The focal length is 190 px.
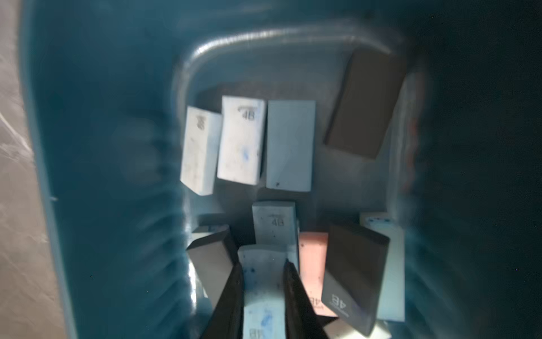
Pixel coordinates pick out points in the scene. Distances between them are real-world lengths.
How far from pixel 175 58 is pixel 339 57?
0.09 meters

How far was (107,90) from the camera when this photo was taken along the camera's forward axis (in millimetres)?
85

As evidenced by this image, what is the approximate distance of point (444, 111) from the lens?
3.10 inches

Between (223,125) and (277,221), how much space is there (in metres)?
0.06

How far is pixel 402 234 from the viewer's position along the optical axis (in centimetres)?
8.6

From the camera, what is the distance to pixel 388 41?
0.286ft

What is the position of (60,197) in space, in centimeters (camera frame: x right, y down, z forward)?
(-7.9, 1.2, 7.3)

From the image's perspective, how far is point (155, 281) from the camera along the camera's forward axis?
0.12 m

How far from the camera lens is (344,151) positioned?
94 mm

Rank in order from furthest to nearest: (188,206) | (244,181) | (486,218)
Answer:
(188,206) → (244,181) → (486,218)

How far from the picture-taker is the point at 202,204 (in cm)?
12.9

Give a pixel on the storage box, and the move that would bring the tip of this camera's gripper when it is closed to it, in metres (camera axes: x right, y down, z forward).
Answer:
(102, 146), offset (-0.074, -0.059, -0.009)

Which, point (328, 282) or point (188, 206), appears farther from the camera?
point (188, 206)

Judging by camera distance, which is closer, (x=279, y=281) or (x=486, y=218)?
(x=486, y=218)

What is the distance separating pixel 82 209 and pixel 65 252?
0.02m

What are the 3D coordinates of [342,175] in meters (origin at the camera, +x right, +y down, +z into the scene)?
(0.043, 0.005, 0.104)

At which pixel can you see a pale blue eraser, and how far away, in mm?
[263,296], 87 mm

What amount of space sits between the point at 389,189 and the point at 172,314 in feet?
0.52

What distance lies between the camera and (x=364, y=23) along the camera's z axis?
3.45 inches
